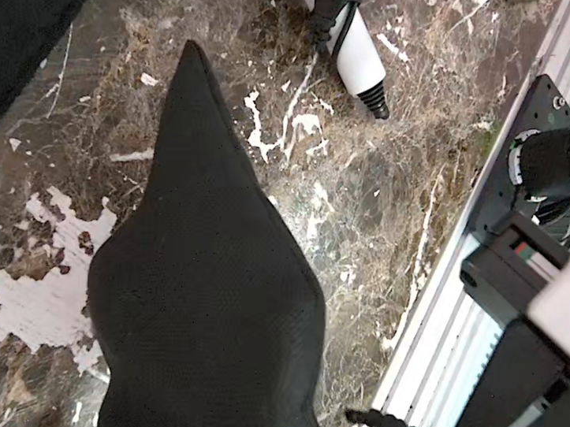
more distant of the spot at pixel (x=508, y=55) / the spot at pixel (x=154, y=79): The spot at pixel (x=508, y=55)
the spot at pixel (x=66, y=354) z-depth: 13.0 in
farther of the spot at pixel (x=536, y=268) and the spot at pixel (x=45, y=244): The spot at pixel (x=45, y=244)
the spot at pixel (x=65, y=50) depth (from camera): 13.3 in
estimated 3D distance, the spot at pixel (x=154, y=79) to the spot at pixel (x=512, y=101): 15.5 in
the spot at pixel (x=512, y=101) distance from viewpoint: 22.6 in
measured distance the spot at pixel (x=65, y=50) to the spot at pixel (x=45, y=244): 4.6 in
